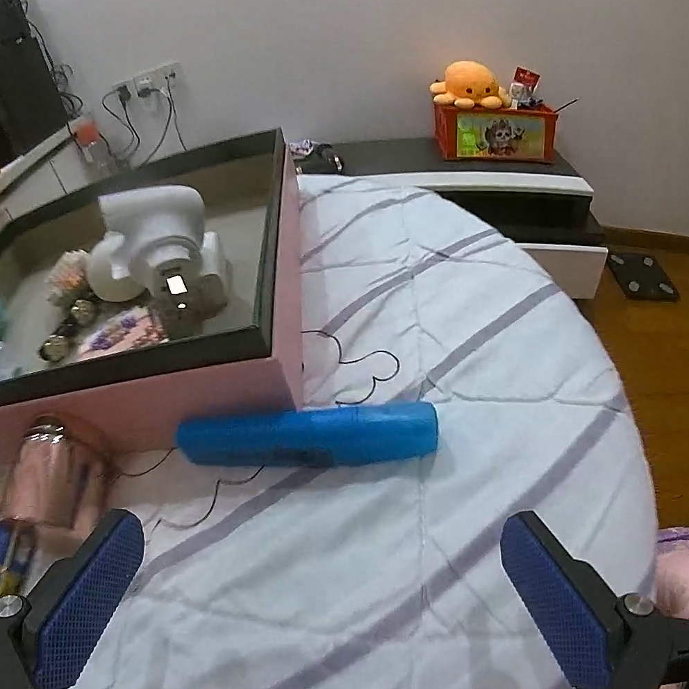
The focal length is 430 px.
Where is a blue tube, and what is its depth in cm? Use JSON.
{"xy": [340, 437], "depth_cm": 15.6}
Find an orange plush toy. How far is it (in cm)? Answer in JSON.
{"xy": [471, 85], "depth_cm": 82.8}
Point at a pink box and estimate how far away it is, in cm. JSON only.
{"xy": [248, 367], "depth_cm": 14.7}
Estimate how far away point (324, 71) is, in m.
0.999
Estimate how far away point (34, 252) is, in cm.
33.1
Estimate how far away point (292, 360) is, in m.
0.176
